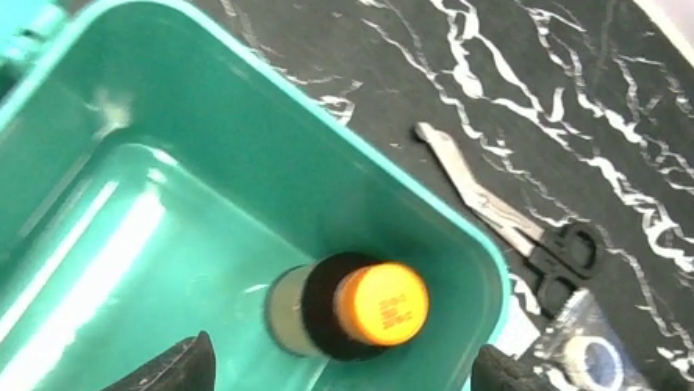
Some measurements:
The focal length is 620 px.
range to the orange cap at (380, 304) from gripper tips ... 0.067 meters.
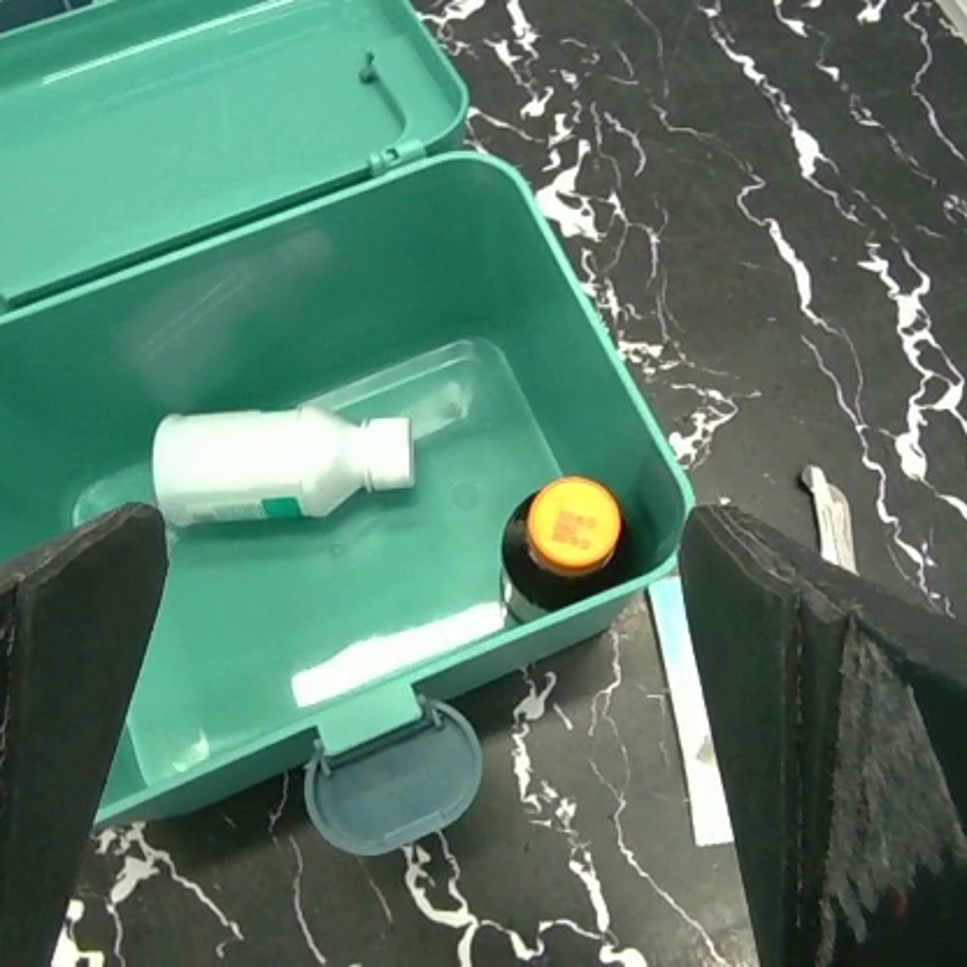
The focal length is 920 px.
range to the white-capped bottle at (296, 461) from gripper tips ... 0.213 meters.
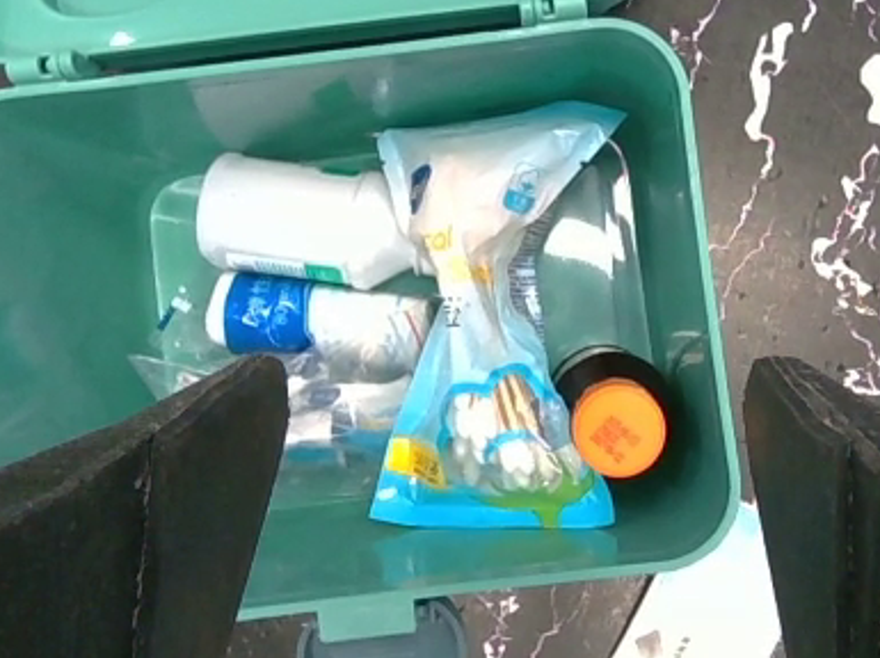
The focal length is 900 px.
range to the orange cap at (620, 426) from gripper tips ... 0.132 meters.
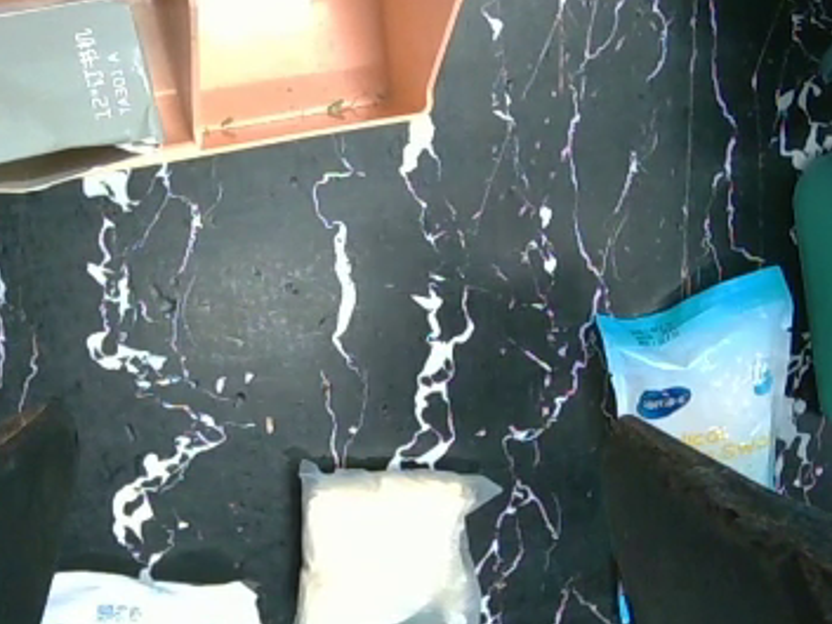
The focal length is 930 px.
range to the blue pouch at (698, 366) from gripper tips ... 0.304 meters.
